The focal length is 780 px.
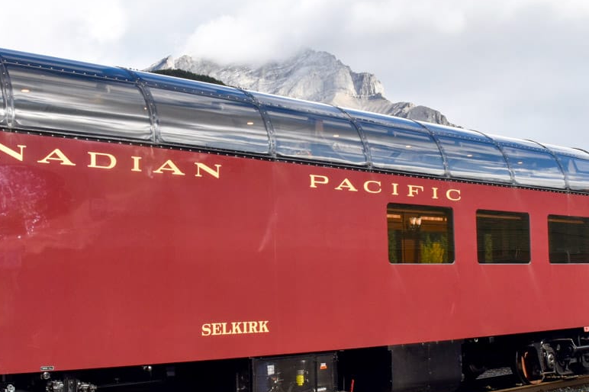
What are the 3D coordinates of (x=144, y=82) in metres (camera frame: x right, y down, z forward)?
(-1.69, -1.28, 8.73)

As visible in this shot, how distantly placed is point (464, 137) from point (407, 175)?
5.54 ft

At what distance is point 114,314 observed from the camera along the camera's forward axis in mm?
7942

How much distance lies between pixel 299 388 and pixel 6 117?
4.74 metres

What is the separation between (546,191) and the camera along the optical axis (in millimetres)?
12880

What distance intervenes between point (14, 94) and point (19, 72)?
0.30m

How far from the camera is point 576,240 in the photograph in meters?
13.3

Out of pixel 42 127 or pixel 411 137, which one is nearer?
pixel 42 127

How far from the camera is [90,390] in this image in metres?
7.98

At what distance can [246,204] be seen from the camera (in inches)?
360

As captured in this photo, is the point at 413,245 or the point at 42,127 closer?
the point at 42,127

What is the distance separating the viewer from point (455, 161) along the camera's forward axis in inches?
457

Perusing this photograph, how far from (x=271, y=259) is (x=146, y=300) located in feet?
5.75

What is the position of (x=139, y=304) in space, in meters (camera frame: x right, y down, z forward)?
(-1.64, 1.15, 8.13)

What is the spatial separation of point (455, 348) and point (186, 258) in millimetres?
4880

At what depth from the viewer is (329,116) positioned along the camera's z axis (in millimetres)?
10403

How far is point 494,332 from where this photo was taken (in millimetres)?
11781

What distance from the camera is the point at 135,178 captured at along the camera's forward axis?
824cm

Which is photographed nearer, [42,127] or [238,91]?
[42,127]

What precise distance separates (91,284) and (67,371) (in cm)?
91

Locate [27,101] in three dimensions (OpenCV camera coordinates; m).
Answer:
(-2.68, -0.95, 7.73)
